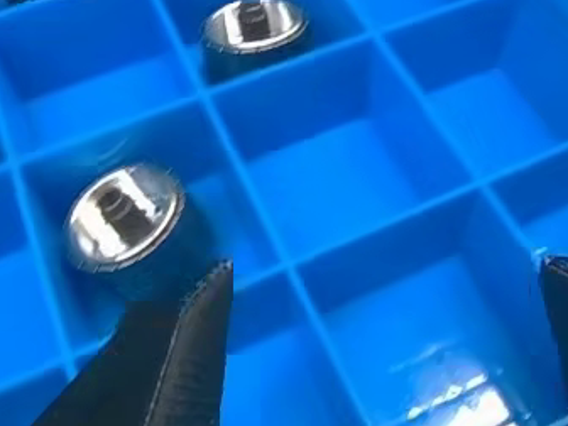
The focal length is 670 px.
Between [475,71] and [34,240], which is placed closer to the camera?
[34,240]

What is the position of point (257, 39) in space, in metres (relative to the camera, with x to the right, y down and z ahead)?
(-0.007, -0.052, 0.200)

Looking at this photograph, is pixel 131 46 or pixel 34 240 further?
pixel 131 46

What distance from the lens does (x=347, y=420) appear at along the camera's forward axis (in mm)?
147

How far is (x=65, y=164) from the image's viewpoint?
177mm

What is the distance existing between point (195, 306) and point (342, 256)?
0.261ft

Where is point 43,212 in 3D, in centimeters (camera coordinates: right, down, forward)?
(-6.3, 0.0, 17.7)

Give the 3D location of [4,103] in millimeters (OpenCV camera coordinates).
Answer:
(-79, -31, 190)

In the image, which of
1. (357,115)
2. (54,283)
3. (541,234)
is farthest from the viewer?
(357,115)

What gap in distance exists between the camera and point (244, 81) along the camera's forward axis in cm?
18.5

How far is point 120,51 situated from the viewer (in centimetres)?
22.1

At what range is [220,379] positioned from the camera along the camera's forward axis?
96mm

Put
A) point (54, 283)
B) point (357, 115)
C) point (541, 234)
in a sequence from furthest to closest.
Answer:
point (357, 115) > point (541, 234) > point (54, 283)

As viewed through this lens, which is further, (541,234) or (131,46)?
(131,46)

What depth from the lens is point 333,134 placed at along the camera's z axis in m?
0.20

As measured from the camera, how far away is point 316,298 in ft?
0.55

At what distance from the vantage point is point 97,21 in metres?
0.21

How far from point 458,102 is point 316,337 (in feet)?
0.32

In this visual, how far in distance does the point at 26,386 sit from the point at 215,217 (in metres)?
0.07

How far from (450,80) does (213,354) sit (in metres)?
0.15

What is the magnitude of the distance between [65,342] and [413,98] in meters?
0.10

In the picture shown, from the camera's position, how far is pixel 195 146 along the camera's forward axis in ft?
0.62

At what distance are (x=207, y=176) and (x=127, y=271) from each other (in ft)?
0.14
